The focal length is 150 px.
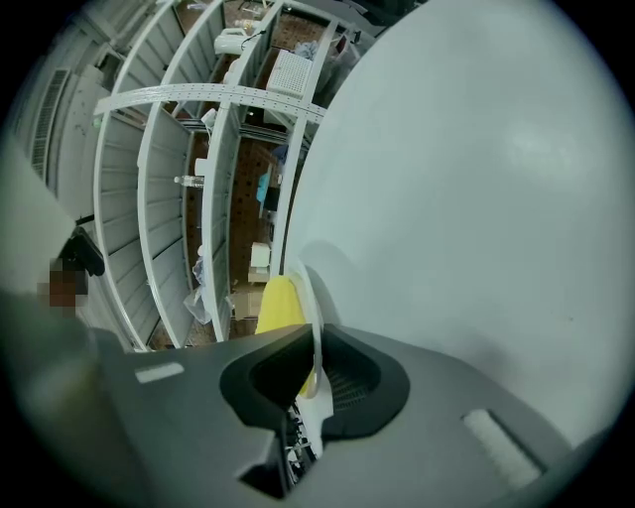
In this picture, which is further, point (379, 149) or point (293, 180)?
point (293, 180)

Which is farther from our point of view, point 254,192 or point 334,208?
point 254,192

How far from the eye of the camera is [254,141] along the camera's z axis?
107.4cm

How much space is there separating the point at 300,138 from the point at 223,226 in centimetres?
97.2

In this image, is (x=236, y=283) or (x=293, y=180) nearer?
(x=293, y=180)

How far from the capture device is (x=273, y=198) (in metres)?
0.85

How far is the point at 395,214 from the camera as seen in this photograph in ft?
0.22

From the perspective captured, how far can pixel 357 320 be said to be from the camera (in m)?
0.09

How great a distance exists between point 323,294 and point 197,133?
1.63 meters

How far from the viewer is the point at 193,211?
3.633 ft

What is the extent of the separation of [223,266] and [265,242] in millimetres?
461

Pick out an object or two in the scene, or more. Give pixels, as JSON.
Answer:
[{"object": "corn", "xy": [278, 304]}, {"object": "table", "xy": [466, 198]}]

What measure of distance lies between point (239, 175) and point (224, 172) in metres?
0.33

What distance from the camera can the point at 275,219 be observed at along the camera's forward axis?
0.91 meters

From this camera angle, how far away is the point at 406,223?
0.205ft

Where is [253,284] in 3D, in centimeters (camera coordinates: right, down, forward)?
(-48.7, 24.1, 105.4)

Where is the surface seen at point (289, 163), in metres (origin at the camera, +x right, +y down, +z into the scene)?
(-0.161, -0.480, 0.737)

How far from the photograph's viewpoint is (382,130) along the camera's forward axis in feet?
0.24
